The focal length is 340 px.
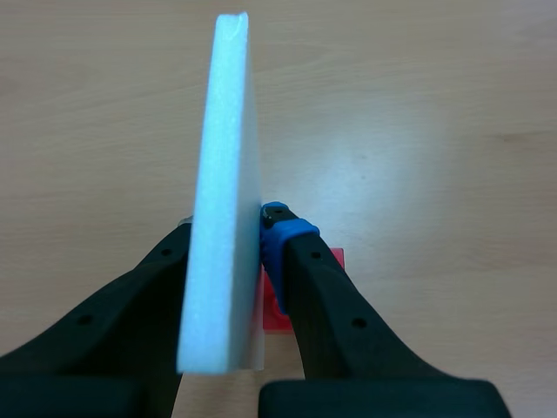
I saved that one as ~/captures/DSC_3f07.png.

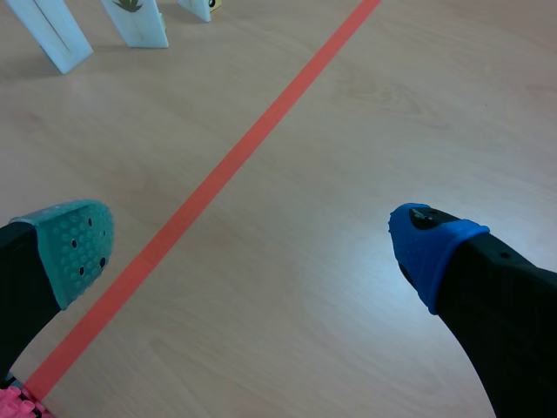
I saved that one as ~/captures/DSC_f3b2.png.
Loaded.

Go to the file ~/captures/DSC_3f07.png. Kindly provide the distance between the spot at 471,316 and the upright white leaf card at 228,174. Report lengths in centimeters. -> 15.0
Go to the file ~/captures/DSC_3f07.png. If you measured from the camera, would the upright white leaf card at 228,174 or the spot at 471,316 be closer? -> upright white leaf card at 228,174
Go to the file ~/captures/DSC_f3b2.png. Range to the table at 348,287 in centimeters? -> 28.7
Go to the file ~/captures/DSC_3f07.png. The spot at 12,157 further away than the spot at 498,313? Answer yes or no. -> Yes.
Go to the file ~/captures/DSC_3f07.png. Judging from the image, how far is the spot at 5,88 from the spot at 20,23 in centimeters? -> 6.8
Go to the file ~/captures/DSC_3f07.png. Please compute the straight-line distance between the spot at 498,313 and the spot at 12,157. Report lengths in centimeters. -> 28.6
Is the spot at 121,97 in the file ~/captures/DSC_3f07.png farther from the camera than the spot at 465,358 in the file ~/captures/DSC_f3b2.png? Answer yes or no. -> No.
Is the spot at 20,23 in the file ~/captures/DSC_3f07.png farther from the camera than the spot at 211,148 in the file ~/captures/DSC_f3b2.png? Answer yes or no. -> No.
